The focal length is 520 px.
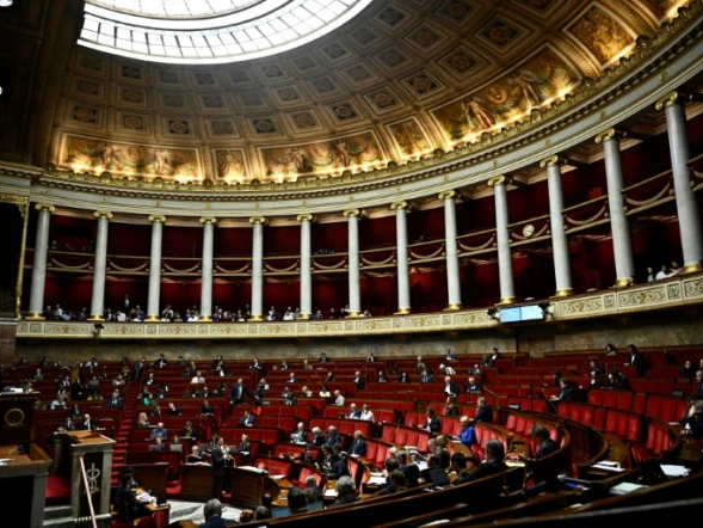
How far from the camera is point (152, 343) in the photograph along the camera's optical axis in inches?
1001

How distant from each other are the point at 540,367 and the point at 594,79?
9.93 metres

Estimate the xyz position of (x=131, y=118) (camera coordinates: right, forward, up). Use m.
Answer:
(-10.83, 25.84, 7.16)

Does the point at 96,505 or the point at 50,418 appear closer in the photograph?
the point at 96,505

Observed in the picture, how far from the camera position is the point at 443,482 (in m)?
5.19

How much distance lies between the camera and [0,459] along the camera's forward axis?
5.69 metres

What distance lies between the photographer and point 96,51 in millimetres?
22591

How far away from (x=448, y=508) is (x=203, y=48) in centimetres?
2423

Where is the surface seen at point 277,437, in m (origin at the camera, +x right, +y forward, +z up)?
(-1.92, 13.61, -4.51)

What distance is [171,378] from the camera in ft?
68.1

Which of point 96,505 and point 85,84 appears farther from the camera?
point 85,84

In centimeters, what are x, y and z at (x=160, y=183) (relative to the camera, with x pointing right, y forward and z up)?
(-978, 2683, 413)

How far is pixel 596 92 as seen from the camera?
1771 centimetres

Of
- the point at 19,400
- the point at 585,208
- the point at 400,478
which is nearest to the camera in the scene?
the point at 400,478

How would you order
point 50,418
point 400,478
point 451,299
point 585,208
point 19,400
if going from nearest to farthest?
point 400,478 → point 19,400 → point 50,418 → point 585,208 → point 451,299

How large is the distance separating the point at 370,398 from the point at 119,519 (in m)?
8.43

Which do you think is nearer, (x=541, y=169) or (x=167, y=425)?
(x=167, y=425)

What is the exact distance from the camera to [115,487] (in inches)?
400

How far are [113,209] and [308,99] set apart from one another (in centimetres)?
1112

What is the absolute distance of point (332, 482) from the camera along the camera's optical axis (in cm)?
910

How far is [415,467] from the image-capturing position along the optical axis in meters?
5.92

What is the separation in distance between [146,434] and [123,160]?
17.4 m

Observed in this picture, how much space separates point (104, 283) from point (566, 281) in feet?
70.3
